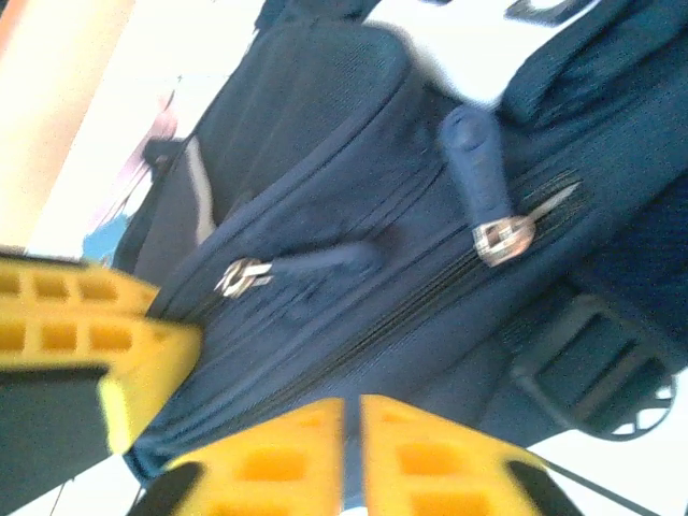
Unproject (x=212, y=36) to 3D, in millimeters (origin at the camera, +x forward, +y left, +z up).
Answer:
(457, 143, 246)

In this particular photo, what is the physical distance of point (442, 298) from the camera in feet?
0.410

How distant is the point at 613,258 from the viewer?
137mm

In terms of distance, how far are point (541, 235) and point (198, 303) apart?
10.4 centimetres

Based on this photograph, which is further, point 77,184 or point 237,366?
point 77,184

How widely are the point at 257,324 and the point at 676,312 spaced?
13.1 cm

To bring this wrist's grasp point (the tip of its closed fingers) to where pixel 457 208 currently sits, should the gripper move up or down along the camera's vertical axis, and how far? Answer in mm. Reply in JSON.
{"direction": "up", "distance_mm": 50}

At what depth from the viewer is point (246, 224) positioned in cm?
11.8

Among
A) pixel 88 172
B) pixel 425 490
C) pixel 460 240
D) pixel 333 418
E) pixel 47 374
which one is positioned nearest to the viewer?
pixel 425 490

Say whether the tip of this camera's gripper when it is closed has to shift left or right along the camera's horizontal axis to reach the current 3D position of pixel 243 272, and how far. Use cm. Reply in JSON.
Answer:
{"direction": "left", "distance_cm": 3.1}

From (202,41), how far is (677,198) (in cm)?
47.9

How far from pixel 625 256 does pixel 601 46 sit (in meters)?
0.065

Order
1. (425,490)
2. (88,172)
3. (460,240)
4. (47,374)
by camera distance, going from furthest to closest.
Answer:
(88,172) > (460,240) > (47,374) > (425,490)

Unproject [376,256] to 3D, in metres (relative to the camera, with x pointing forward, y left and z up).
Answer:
(0.119, -0.009, 0.002)

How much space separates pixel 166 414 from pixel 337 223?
86 millimetres

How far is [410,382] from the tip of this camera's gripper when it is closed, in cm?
4.4

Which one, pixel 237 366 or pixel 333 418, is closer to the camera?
pixel 333 418

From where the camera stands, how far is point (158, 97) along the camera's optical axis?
486mm

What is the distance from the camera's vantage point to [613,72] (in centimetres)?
11.6

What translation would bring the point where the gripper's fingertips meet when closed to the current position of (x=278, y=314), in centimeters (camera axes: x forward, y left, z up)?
(3.5, 2.2, 1.9)

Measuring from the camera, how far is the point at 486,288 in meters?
0.126

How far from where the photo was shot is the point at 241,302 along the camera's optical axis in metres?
0.130

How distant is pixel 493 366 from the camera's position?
14.0cm

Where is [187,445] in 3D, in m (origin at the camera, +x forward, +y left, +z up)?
(0.139, 0.051, -0.060)

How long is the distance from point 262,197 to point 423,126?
0.051 meters

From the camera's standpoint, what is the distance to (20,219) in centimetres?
60.9
